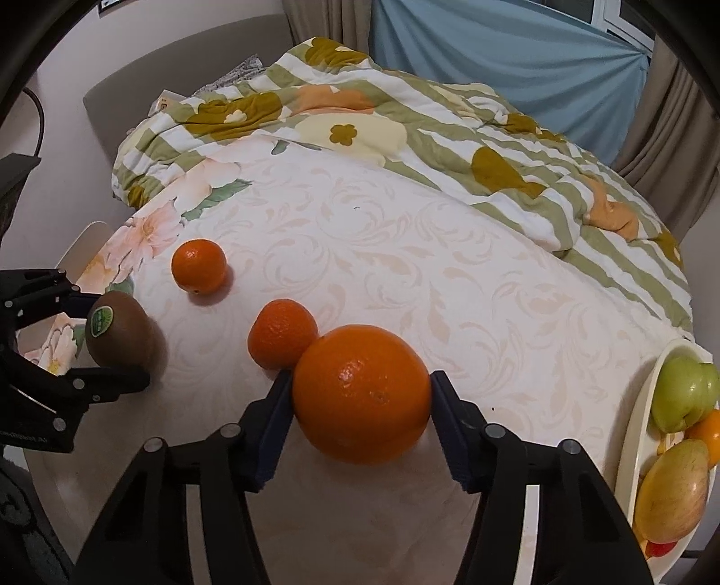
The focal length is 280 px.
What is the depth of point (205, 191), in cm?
22.0
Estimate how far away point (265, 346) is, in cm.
11.8
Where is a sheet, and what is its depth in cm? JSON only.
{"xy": [458, 141], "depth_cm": 51.9}
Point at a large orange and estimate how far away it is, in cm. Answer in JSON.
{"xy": [361, 384], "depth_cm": 9.2}
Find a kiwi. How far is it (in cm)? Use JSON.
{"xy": [131, 332], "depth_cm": 11.5}
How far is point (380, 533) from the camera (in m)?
0.098
